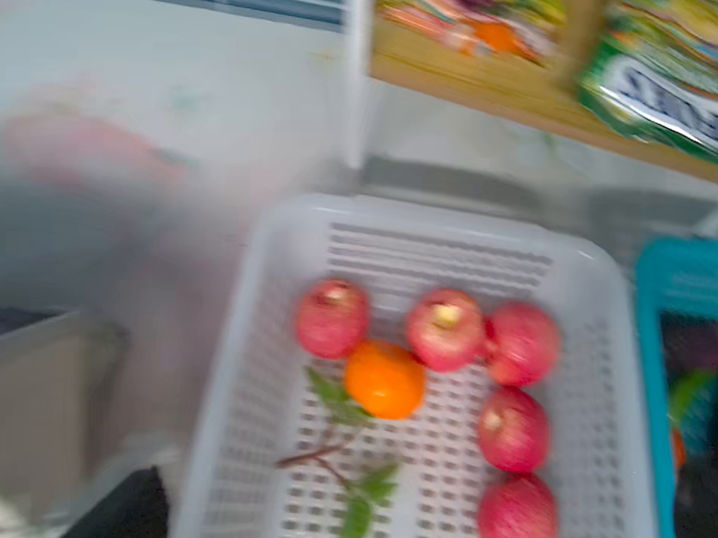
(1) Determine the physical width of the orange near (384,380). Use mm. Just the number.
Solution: 58
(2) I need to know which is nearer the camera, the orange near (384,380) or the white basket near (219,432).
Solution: white basket
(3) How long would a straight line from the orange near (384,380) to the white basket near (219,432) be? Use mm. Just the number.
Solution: 112
